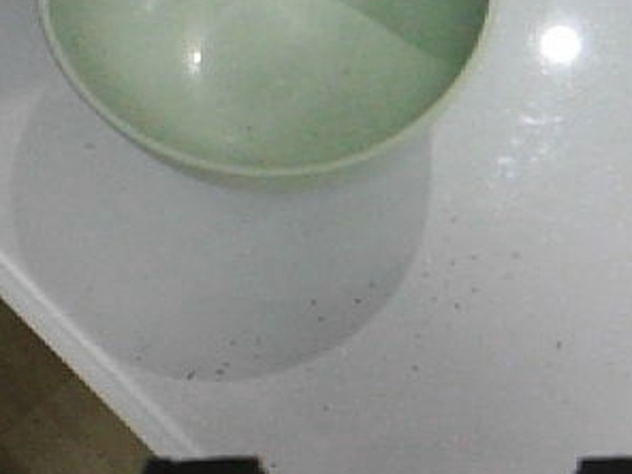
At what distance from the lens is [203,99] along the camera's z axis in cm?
34.1

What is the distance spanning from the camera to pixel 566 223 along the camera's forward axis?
33.3cm

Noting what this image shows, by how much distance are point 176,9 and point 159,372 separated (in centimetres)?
11.5

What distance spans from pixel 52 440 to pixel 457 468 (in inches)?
31.21

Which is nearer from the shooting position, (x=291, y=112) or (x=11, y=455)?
(x=291, y=112)

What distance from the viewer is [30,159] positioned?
1.156ft

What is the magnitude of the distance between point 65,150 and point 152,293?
5.9cm

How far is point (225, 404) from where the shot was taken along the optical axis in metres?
0.318

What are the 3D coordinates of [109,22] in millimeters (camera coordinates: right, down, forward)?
(-60, -63, 319)

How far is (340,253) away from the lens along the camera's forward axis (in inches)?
13.14

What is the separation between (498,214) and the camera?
1.101 ft

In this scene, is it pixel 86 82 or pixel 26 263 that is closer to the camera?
pixel 86 82

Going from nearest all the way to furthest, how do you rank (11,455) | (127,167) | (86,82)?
(86,82)
(127,167)
(11,455)

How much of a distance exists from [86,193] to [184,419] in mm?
82

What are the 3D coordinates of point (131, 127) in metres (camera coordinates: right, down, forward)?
(-0.052, -0.031, 0.301)

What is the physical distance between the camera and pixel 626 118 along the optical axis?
0.346 metres

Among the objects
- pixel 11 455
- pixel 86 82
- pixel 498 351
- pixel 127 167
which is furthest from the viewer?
pixel 11 455

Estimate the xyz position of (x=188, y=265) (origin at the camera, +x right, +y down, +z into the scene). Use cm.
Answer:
(-4.0, 0.9, 33.5)

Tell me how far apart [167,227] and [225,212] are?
19 millimetres

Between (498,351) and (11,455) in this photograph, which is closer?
(498,351)

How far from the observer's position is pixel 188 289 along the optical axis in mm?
333

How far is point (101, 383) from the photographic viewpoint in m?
0.325

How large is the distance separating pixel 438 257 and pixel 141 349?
0.096 metres
